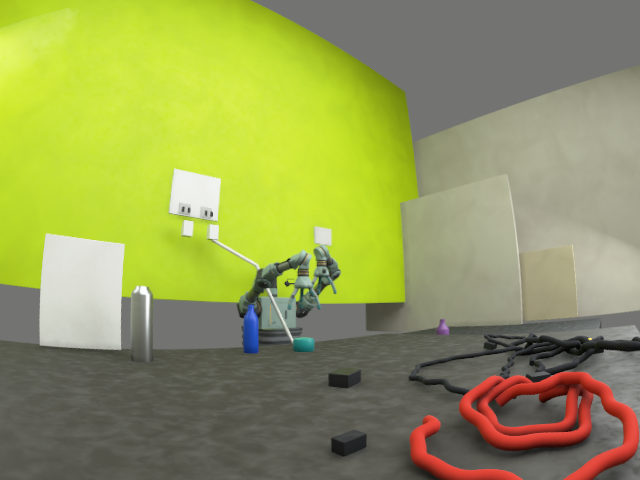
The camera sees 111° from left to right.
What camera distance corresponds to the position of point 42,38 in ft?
4.453

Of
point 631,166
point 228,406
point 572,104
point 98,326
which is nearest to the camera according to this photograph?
point 228,406

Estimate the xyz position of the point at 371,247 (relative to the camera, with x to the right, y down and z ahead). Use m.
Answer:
(0.489, 0.071, 3.117)

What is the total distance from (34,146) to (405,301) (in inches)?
135.71

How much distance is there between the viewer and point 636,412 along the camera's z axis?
12.45 inches

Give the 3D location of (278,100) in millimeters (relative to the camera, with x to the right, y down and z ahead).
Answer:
(-354, -1191, 2640)

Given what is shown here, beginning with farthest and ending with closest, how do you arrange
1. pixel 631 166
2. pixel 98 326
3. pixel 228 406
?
pixel 631 166, pixel 98 326, pixel 228 406

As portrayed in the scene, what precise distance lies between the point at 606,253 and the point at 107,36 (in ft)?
14.441

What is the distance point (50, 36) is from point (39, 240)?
4.603ft

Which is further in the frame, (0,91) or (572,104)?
(572,104)

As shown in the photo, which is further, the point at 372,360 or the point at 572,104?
the point at 572,104

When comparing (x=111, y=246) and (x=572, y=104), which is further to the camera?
(x=572, y=104)

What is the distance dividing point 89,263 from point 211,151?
50.24 inches

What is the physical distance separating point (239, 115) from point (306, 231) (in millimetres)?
1054

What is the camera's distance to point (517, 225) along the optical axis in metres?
2.941

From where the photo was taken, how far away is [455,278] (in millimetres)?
2943

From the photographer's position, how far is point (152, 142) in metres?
1.886

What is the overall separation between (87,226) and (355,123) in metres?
2.661

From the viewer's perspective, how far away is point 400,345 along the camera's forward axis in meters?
1.659

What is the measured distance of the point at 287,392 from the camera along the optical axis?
77.7 cm

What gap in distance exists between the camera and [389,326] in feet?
11.353

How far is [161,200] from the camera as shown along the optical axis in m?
1.890

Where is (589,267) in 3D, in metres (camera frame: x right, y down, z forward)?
(2.462, 0.251, 2.316)
